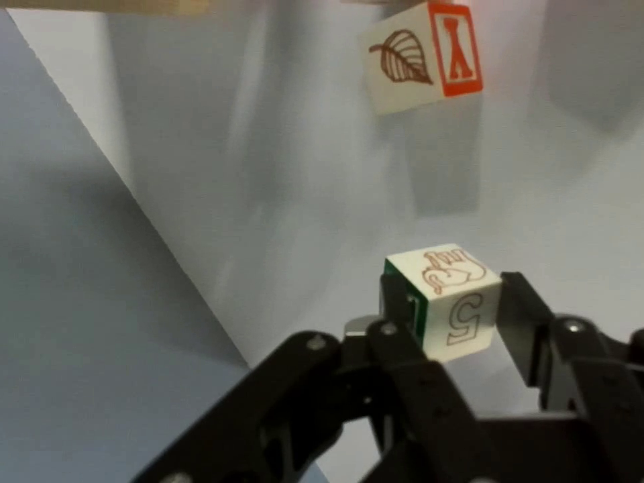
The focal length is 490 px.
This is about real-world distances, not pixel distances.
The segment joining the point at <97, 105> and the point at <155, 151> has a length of 0.083 meters.
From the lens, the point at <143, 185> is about 0.394 meters away.
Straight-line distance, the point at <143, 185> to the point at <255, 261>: 0.127 meters.
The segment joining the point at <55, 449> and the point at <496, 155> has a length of 0.253 meters.
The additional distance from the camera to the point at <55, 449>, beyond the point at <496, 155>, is 0.069 meters.
